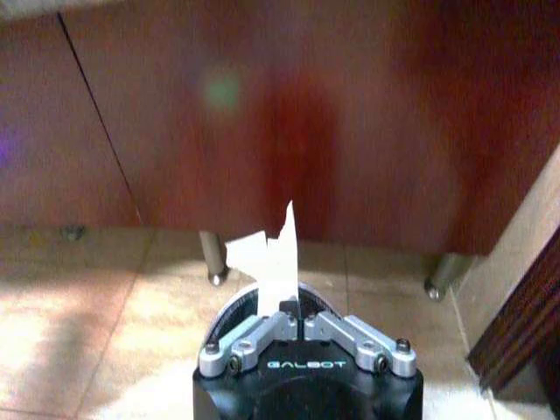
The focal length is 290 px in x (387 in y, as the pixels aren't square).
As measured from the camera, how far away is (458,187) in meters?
0.54

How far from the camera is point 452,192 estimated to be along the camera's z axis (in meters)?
0.54

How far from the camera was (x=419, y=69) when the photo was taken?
0.43 meters

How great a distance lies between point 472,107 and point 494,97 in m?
0.03

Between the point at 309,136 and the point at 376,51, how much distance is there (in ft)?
0.48

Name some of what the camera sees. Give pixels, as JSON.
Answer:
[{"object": "packet", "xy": [275, 257]}]

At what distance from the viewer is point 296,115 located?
0.48m

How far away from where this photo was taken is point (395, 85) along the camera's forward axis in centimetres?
44.2

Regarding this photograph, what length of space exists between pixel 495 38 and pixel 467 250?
350mm

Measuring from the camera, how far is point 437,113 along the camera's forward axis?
46.1cm

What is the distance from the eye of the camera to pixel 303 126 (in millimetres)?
493

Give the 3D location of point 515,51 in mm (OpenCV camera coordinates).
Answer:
(333, -176, 402)

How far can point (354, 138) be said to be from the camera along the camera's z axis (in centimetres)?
49.7

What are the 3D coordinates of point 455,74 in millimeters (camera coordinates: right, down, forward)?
(262, -160, 426)
